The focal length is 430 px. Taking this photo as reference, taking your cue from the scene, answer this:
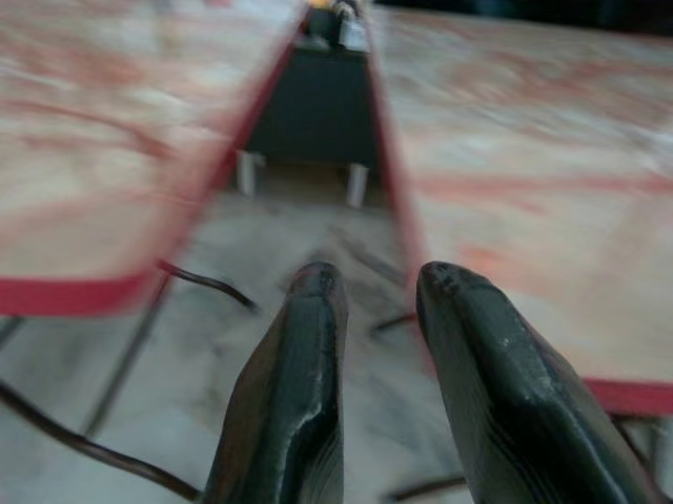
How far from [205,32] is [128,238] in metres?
0.320

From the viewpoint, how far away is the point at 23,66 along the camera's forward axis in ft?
0.938

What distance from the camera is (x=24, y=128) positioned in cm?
21.7

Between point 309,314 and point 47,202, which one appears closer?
point 309,314

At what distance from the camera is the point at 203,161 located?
214 mm

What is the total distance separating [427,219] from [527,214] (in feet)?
0.175

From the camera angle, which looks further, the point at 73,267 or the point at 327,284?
the point at 73,267

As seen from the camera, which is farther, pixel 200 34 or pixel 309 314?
pixel 200 34

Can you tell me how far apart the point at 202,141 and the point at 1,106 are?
11.4cm

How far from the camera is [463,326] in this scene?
0.232ft

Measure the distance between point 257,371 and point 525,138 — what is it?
0.282 m

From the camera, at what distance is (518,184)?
23.6 cm

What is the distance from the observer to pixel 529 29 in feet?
2.669

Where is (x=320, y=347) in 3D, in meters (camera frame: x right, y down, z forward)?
(-0.003, 0.015, 0.065)

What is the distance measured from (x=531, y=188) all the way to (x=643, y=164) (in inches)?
4.05

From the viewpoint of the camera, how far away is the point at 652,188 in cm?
24.7

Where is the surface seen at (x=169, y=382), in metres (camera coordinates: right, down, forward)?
(-0.334, 0.270, 0.849)

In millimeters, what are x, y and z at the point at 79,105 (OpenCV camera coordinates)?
(-150, -83, 246)

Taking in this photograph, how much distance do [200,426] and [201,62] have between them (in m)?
0.679

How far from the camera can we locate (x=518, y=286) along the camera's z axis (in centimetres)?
16.8

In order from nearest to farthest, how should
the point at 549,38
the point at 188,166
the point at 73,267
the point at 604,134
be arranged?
the point at 73,267, the point at 188,166, the point at 604,134, the point at 549,38

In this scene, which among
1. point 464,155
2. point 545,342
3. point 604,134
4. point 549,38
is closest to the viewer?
point 545,342

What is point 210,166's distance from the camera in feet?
0.698
